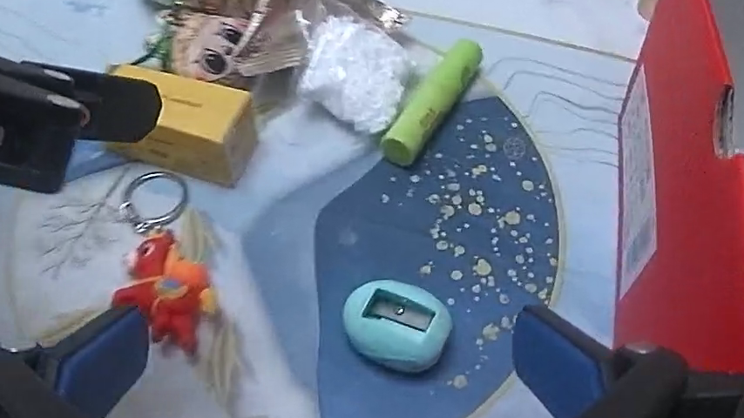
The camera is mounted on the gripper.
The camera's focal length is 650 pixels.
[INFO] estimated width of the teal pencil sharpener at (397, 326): 3.8cm.
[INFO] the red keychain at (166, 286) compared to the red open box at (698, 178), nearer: The red open box.
